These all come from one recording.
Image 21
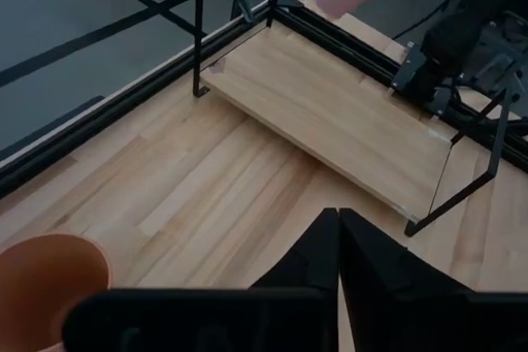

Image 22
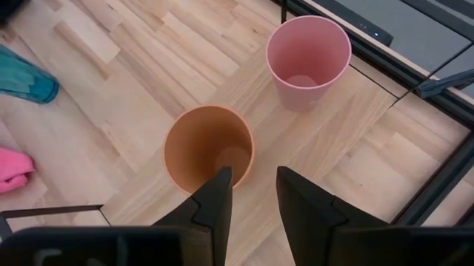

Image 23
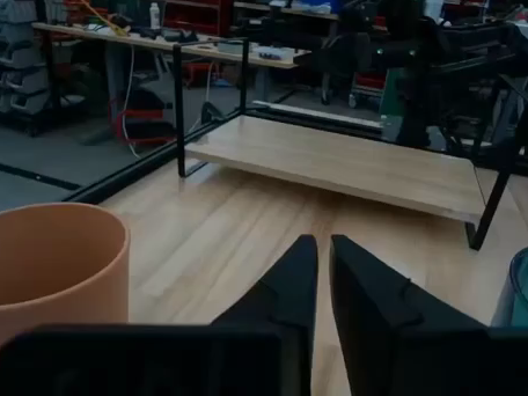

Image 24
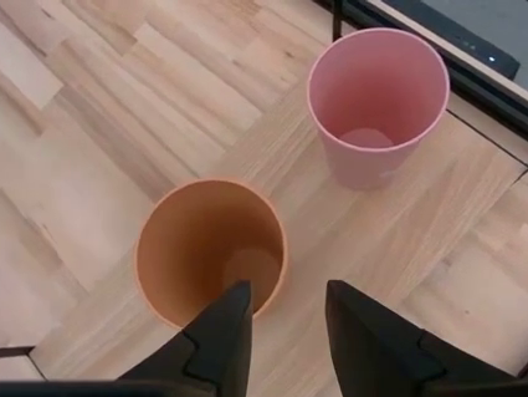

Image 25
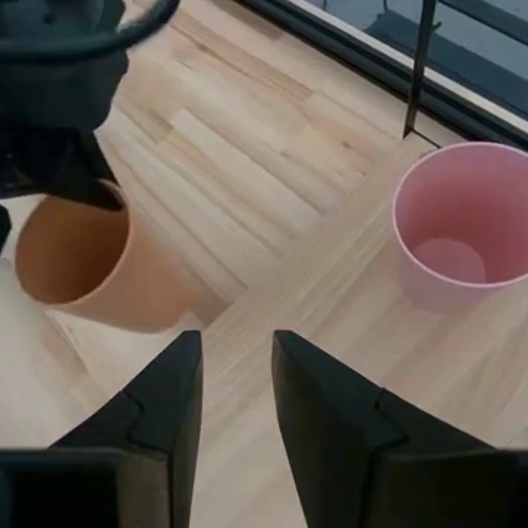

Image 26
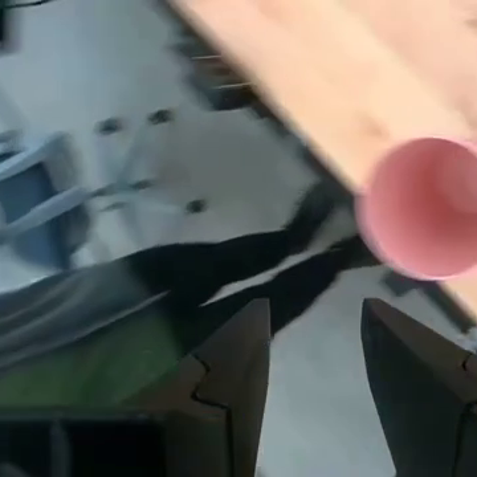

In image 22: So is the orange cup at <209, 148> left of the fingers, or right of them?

Hmm, left.

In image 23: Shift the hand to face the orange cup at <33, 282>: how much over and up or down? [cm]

The move is 16.0 cm left and 6.5 cm down.

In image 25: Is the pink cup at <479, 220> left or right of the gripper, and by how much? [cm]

Looks like 17.1 cm right.

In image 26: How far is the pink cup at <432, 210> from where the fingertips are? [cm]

I'd put it at 21.9 cm.

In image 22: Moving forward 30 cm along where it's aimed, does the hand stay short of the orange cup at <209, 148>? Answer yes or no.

no

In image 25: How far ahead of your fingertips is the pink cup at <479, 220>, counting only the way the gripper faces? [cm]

It's 20.2 cm.

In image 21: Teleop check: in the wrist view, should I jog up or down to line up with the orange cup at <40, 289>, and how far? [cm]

Shift 13.0 cm down to line up.

